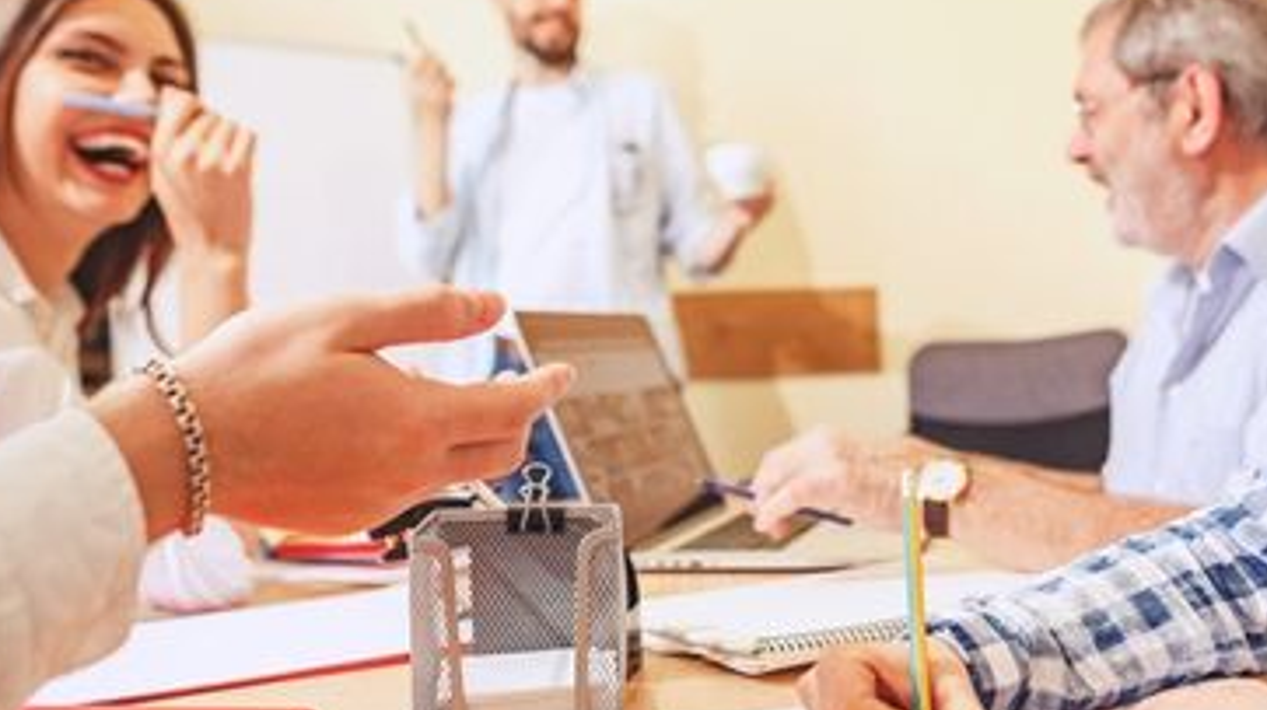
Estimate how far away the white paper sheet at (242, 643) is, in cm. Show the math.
Opposite edges: (33, 698), (409, 641)
Real size ~ 26.3 cm
Apparent size = sqrt((409 - 33)**2 + (698 - 641)**2) = 380 px
Focal length ~ 1370 px
Depth = focal length * real size / apparent size = 1370 * 26.3 / 380 = 94.8 cm
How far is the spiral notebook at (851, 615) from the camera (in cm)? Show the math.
Opposite edges: (642, 633), (1022, 581)
Real size ~ 26.7 cm
Apparent size = sqrt((1022 - 642)**2 + (633 - 581)**2) = 384 px
Depth = focal length * real size / apparent size = 1370 * 26.7 / 384 = 95.3 cm
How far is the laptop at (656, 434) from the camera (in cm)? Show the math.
Opposite edges: (507, 319), (870, 562)
Real size ~ 43.0 cm
Apparent size = sqrt((870 - 507)**2 + (562 - 319)**2) = 437 px
Depth = focal length * real size / apparent size = 1370 * 43.0 / 437 = 134.8 cm
